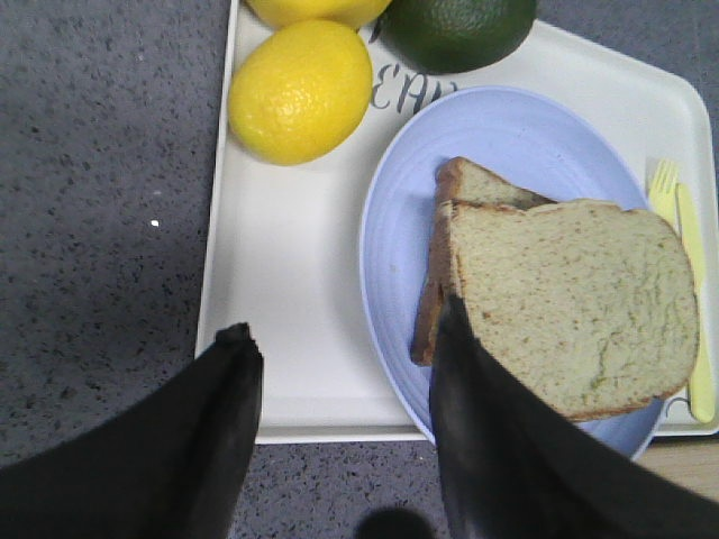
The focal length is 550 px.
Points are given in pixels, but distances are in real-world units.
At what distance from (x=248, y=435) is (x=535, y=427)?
0.057 metres

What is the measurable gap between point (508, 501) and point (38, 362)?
0.686ft

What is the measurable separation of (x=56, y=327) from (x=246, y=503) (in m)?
0.113

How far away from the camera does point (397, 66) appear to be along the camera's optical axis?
32.6 centimetres

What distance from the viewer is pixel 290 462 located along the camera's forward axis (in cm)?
26.1

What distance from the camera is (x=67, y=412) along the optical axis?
22.6 centimetres

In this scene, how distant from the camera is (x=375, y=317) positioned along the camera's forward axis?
10.76 inches

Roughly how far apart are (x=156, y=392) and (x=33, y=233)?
0.180 m

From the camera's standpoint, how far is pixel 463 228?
10.30 inches

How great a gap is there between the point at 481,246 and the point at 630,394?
10.9 cm

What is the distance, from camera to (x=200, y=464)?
80 millimetres

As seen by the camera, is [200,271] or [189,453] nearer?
[189,453]

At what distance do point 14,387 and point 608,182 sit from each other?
357 mm

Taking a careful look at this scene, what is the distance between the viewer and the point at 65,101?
244mm

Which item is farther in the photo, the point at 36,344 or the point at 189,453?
the point at 36,344

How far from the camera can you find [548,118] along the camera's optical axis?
0.355 m

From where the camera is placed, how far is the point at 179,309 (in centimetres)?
25.0

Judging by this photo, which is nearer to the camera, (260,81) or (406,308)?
(260,81)

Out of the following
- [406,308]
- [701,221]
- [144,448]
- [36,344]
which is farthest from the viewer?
[701,221]

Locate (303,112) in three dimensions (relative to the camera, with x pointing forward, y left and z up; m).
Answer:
(0.241, 0.025, 0.058)

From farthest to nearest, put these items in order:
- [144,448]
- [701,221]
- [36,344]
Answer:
[701,221] → [36,344] → [144,448]

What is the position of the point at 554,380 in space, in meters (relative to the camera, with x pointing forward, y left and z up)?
(0.267, -0.093, -0.065)

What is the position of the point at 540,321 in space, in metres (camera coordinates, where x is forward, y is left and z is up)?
(0.267, -0.087, -0.037)
